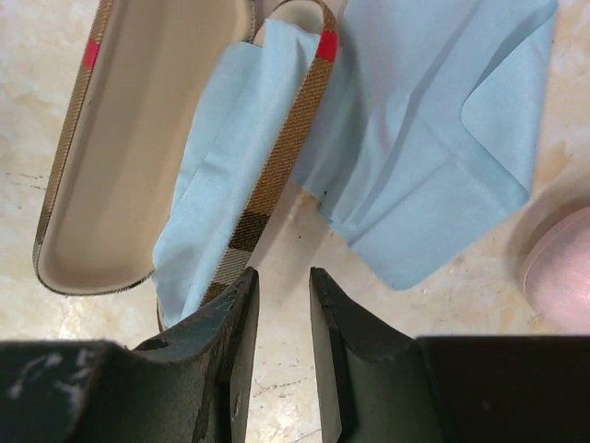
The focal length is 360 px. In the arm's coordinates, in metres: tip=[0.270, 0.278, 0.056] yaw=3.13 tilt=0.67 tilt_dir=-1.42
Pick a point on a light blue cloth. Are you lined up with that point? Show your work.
Light blue cloth: at (417, 161)
Going straight down, the gripper lands at: (297, 245)
Offset right in the image ≈ 0.057 m
Offset up in the image ≈ 0.046 m
Image right, in the arm's axes = (cos(yaw), sin(yaw)) = (cos(3.13), sin(3.13)) = (-1.000, 0.012)
Image up, in the arm's axes = (-sin(yaw), cos(yaw)) = (-0.012, -1.000)
Move = offset right × image right + offset up × image up = 0.057 × (-1.000, 0.012) + 0.046 × (-0.012, -1.000) = (-0.058, -0.045) m
Target = tip + move = (0.270, 0.278) + (-0.058, -0.045) = (0.212, 0.233) m
Distance to move = √((-0.058)² + (-0.045)²) = 0.073 m
Lined up (within 0.02 m)? 0.073 ≥ 0.02, so no
